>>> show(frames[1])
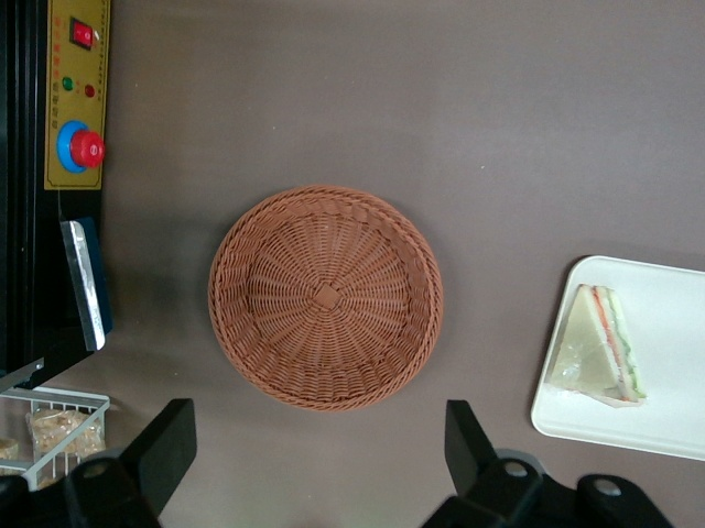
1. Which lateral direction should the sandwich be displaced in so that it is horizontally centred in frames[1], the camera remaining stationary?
left
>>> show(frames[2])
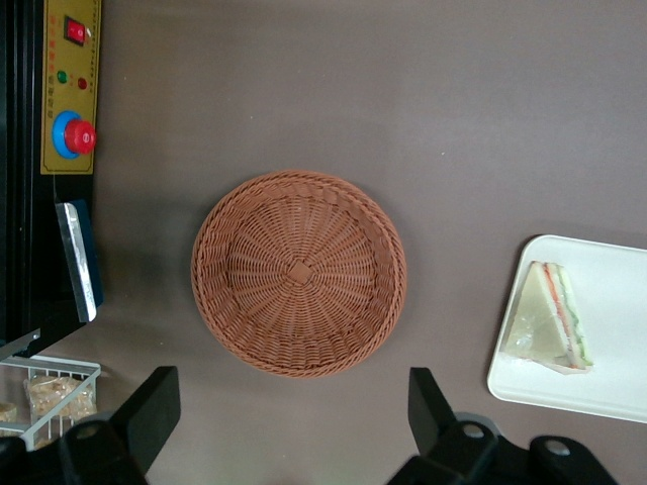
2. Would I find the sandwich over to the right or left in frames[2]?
right
